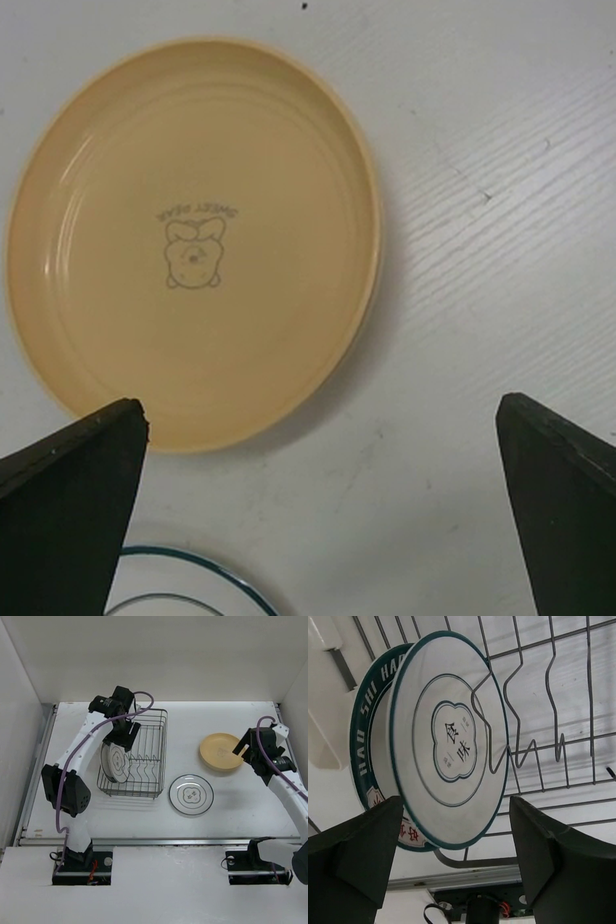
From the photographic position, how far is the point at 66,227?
1.106ft

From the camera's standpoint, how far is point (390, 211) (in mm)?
315

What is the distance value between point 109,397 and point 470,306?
0.603ft

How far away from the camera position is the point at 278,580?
319 mm

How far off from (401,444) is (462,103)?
0.169 m

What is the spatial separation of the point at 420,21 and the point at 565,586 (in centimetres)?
28.6

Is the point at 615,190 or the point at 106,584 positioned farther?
the point at 615,190

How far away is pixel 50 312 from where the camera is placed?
332mm

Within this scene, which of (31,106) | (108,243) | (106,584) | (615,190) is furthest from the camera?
(31,106)

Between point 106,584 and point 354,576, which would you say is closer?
point 106,584

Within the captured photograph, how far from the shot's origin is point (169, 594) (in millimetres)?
334

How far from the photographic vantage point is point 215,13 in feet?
1.131

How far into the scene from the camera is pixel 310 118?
30.0cm

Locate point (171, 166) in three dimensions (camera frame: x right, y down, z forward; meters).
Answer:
(-0.069, -0.071, 0.327)

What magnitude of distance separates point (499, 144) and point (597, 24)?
0.233ft

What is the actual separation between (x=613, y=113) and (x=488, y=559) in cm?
21.7

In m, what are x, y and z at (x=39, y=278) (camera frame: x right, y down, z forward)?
(-0.138, -0.015, 0.333)

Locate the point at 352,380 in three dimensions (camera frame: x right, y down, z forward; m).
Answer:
(0.023, 0.036, 0.315)

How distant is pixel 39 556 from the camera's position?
0.098 m

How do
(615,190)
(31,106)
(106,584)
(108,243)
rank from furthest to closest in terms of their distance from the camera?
1. (31,106)
2. (108,243)
3. (615,190)
4. (106,584)

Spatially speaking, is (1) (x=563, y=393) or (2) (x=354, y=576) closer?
(1) (x=563, y=393)

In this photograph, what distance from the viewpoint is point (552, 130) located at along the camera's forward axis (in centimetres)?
29.7

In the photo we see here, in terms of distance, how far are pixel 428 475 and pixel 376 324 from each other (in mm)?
78
